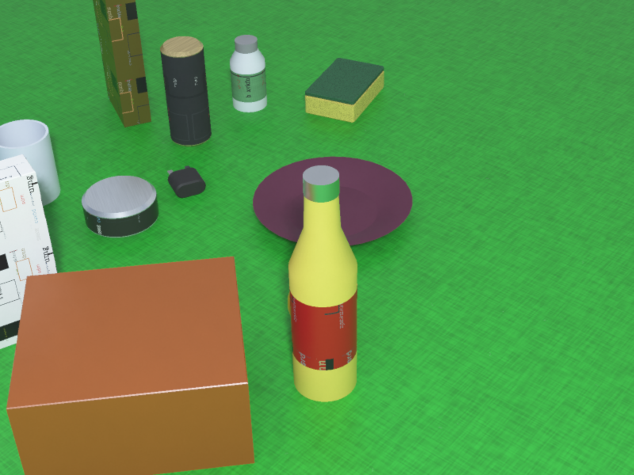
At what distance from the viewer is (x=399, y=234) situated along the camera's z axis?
3.811 feet

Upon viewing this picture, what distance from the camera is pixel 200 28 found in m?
1.613

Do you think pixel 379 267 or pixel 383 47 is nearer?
pixel 379 267

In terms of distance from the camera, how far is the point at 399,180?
121.5 centimetres

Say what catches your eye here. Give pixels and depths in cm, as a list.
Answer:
- charger (186,182): 121.9 cm
- sponge (344,89): 137.0 cm

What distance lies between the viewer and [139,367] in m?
0.853

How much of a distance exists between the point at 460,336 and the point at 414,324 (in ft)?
0.162

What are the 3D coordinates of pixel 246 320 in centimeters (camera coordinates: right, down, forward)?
(-7.2, 8.5, 104.8)

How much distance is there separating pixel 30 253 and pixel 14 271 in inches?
0.92

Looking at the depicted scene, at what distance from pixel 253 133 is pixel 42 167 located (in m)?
0.286

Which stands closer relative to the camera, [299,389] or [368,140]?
[299,389]

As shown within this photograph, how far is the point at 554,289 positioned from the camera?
1078mm

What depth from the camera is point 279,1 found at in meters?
1.688

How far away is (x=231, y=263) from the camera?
3.166ft

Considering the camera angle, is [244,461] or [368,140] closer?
[244,461]

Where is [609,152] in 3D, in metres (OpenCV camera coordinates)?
(0.369, -0.107, 1.294)

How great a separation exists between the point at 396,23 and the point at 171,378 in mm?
926

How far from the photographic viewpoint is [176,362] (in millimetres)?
858
